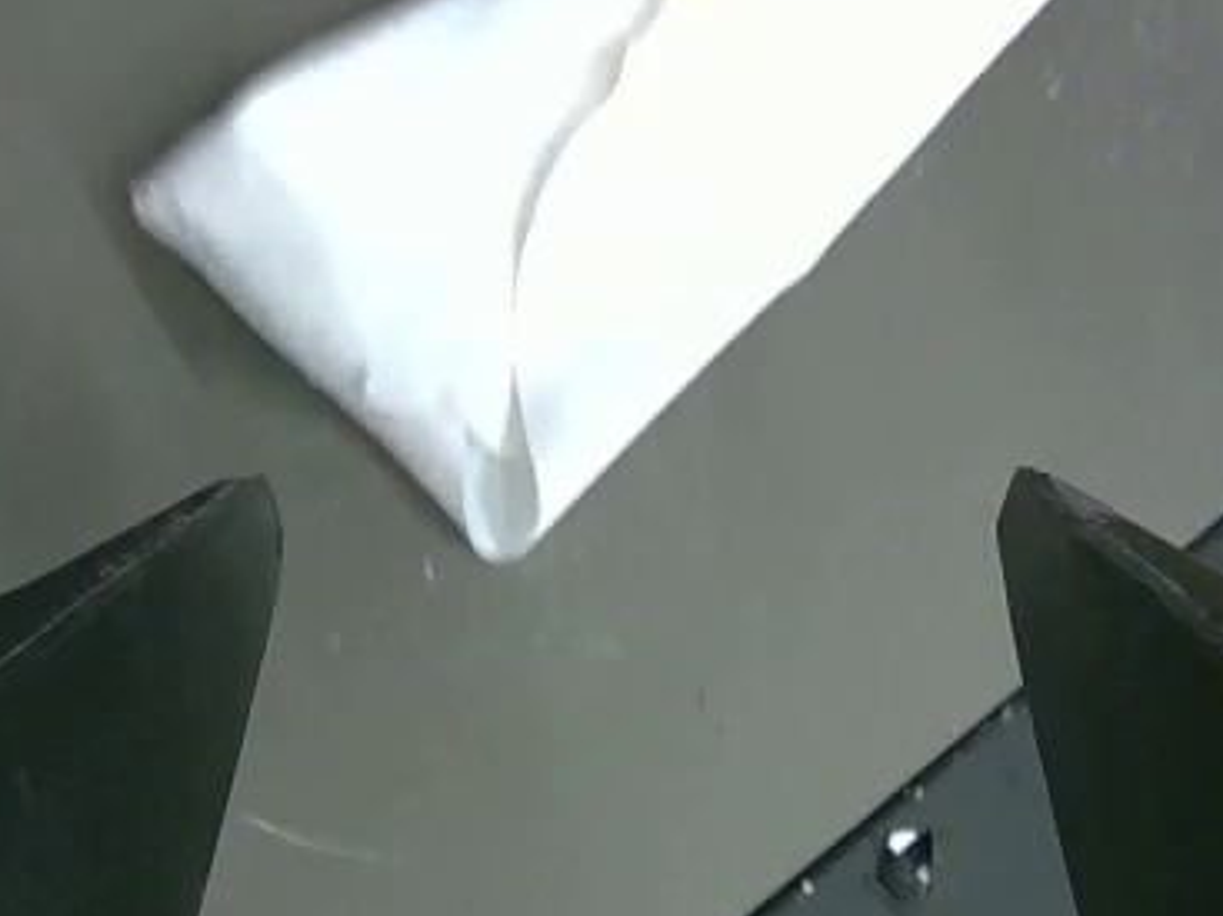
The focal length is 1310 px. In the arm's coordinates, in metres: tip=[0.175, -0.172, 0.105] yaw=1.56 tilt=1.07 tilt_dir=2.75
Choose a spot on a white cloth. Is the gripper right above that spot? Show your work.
White cloth: at (508, 204)
Going straight down, the gripper lands at: (330, 490)
Gap right in the image ≈ 0.032 m
Gap up in the image ≈ 0.053 m
Image right, in the arm's axes = (cos(yaw), sin(yaw)) = (cos(1.56), sin(1.56)) = (0.011, 1.000)
Image up, in the arm's axes = (-sin(yaw), cos(yaw)) = (-1.000, 0.011)
Move = gap right × image right + gap up × image up = 0.032 × (0.011, 1.000) + 0.053 × (-1.000, 0.011) = (-0.053, 0.033) m
New position = tip + move = (0.175, -0.172) + (-0.053, 0.033) = (0.122, -0.139) m
Length of the move = √((-0.053)² + 0.033²) = 0.062 m
Lined up (within 0.02 m)? 0.062 ≥ 0.02, so no
